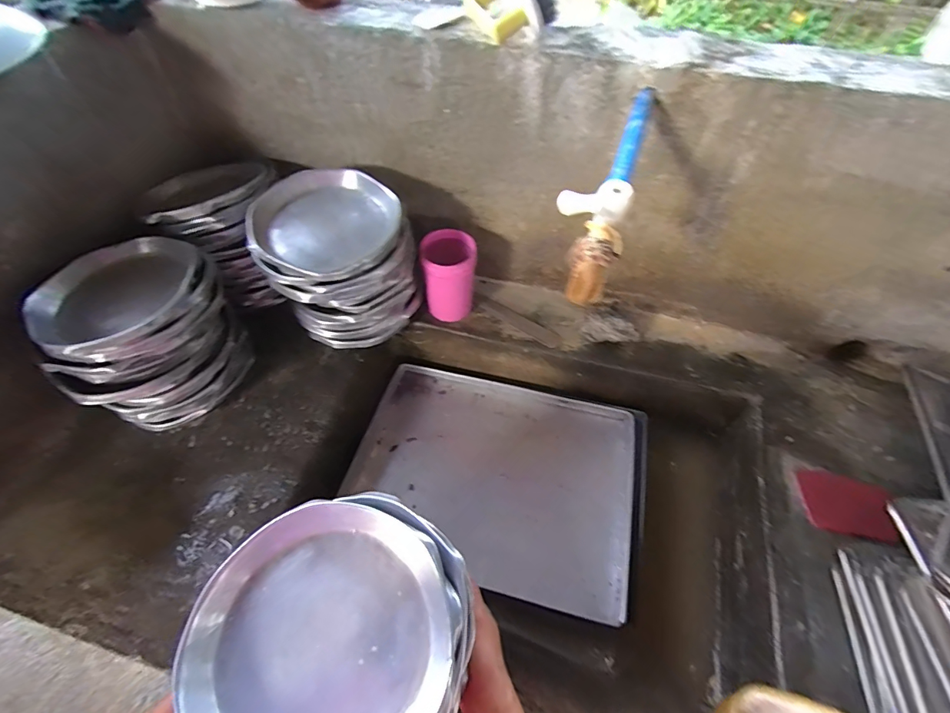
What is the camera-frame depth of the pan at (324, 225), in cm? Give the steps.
Opposite edges: (245, 223), (402, 223)
Physical span across the line of sight: about 22.5 cm
Span in the image = 402 - 245 = 157 px
Focal length: about 440 px
Depth = focal length * physical span / span in the image = 440 * 22.5 / 157 = 63.1 cm
